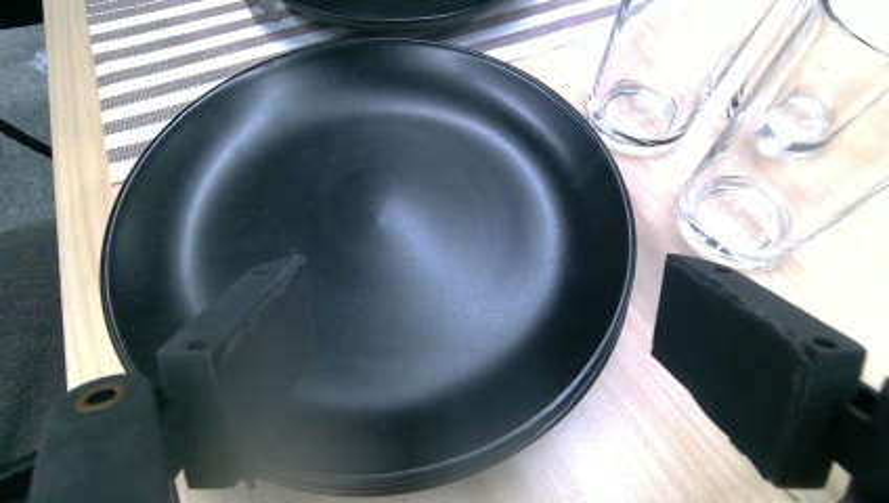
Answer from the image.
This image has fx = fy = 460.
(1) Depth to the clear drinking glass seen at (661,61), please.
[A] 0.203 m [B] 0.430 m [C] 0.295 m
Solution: A
